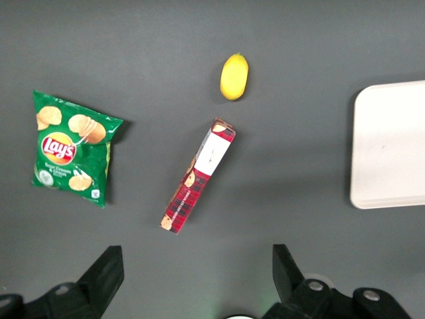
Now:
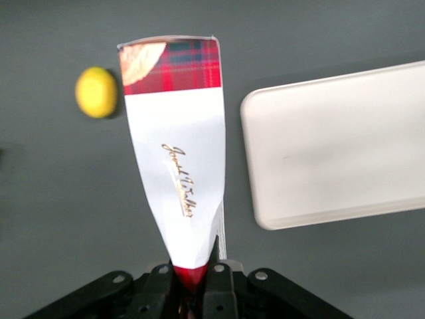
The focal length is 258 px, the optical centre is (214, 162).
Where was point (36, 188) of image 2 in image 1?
[156, 156]
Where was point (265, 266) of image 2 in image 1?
[347, 241]
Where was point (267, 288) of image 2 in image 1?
on the gripper
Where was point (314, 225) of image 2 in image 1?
[397, 209]
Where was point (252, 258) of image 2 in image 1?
[336, 233]
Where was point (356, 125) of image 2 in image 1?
out of view
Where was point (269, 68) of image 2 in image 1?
[383, 67]
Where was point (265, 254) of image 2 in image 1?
[349, 231]
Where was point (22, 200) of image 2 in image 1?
[142, 166]
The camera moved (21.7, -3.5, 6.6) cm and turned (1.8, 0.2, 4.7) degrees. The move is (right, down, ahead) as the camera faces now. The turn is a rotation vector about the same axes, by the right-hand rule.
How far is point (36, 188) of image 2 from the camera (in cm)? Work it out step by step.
In image 1: (156, 156)
Lens distortion: small
Corrected for the turn = (156, 156) rotated by (-1.8, -0.2, -4.7) degrees = (155, 169)
Disparity in x = 155 - 36 = 119 px
Pixels from centre = 155 - 214 = -59 px
Depth = (focal length * move right - pixels from centre * move ahead) / disparity = (258 * 21.7 - (-59) * 6.6) / 119 = (5598.6 - (-389.4)) / 119 = 5988 / 119 = 50.3 cm
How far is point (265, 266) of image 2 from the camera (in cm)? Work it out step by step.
In image 1: (347, 241)
Lens distortion: small
Corrected for the turn = (347, 241) rotated by (-1.8, -0.2, -4.7) degrees = (354, 239)
Disparity in x = 354 - 265 = 89 px
Pixels from centre = 354 - 214 = 140 px
Depth = (focal length * move right - pixels from centre * move ahead) / disparity = (258 * 21.7 - 140 * 6.6) / 89 = (5598.6 - 924) / 89 = 4674.6 / 89 = 52.5 cm
